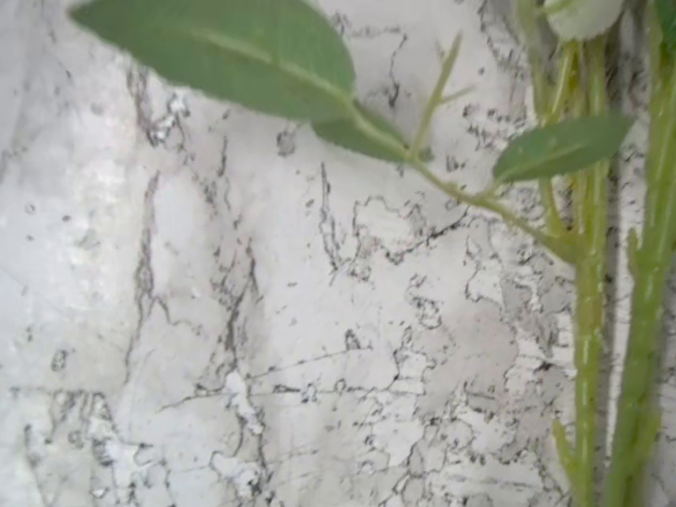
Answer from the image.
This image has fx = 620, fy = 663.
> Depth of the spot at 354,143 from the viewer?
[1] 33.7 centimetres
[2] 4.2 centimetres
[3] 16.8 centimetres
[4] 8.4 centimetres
[3] 16.8 centimetres
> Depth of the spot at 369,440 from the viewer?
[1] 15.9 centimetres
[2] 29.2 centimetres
[1] 15.9 centimetres
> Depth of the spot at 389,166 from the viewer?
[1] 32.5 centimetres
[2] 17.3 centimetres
[2] 17.3 centimetres
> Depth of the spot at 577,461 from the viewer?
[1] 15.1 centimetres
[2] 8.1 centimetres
[1] 15.1 centimetres
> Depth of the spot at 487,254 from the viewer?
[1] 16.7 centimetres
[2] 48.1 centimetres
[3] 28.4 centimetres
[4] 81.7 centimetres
[1] 16.7 centimetres
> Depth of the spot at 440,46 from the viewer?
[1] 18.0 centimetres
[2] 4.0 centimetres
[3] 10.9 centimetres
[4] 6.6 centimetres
[1] 18.0 centimetres
